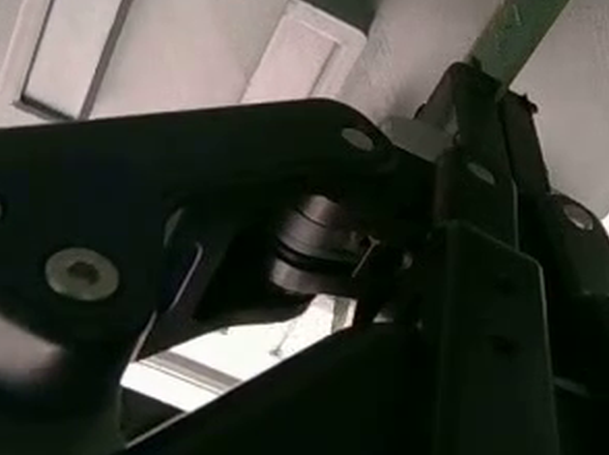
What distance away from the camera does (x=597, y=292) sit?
0.11 m

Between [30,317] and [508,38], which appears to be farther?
[508,38]

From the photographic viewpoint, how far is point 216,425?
73 millimetres

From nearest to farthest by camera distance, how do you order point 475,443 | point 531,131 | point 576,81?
point 475,443, point 531,131, point 576,81

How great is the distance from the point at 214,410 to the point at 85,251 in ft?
0.06

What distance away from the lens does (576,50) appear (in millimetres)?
167

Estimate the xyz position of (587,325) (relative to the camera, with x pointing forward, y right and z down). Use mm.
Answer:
(101, 35, 12)

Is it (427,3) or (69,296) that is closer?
(69,296)

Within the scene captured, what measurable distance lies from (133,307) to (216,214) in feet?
0.08

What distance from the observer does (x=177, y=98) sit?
0.622ft

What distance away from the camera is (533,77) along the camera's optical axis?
17.3 centimetres

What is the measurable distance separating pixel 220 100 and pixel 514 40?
0.07m

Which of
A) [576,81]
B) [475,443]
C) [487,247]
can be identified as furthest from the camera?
[576,81]

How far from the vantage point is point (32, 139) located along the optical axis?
90 mm

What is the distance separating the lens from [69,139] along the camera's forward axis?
93 mm

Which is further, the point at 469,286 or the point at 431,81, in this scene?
the point at 431,81

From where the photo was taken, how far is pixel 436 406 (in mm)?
73

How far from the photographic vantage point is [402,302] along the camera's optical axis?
0.10 meters

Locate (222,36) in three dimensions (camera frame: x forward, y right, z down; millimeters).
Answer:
(179, -17, -42)

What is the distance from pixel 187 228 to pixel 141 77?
0.10 meters

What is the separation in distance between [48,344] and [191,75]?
122 mm

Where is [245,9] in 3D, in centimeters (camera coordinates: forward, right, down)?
(17.4, -1.2, -4.6)

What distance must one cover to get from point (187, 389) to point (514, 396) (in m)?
0.19
